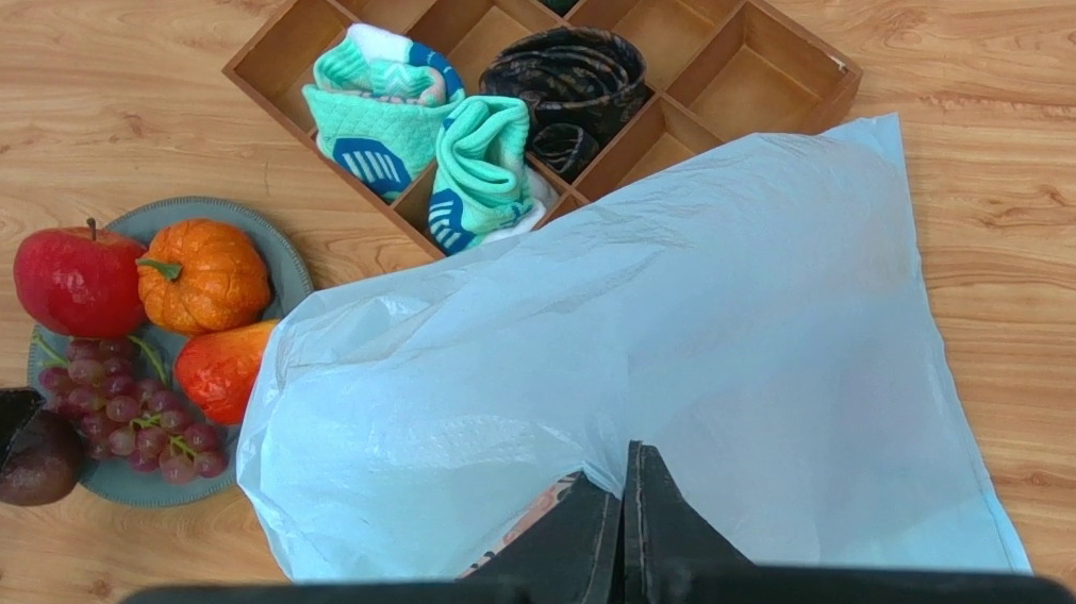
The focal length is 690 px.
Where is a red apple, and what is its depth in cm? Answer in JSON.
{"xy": [76, 278], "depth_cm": 43.2}
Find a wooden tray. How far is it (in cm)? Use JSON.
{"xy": [747, 76], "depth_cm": 47.2}
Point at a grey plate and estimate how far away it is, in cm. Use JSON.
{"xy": [109, 480], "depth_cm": 46.7}
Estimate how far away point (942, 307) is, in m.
0.434
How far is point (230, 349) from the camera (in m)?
0.426
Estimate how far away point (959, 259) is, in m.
0.437
